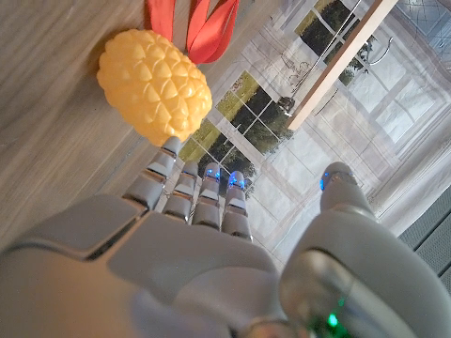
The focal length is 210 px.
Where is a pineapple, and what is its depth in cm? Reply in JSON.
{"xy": [151, 80], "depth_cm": 17.4}
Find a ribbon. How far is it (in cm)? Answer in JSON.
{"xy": [209, 29], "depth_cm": 31.7}
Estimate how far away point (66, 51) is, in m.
0.153
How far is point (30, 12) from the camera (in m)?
0.118
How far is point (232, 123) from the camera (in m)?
0.699
